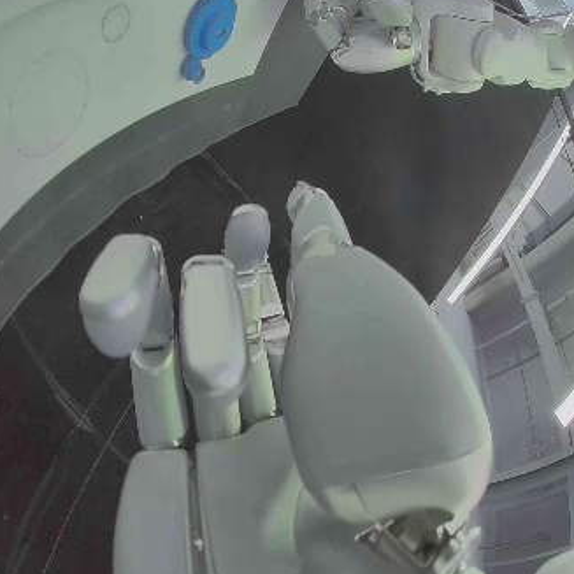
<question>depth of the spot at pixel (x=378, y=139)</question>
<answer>Roughly 765 mm.</answer>
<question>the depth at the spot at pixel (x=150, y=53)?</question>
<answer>Roughly 149 mm.</answer>
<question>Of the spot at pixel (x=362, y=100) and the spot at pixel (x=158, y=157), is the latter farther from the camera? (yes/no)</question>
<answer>No.</answer>
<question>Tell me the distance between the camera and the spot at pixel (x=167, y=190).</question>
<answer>Roughly 786 mm.</answer>
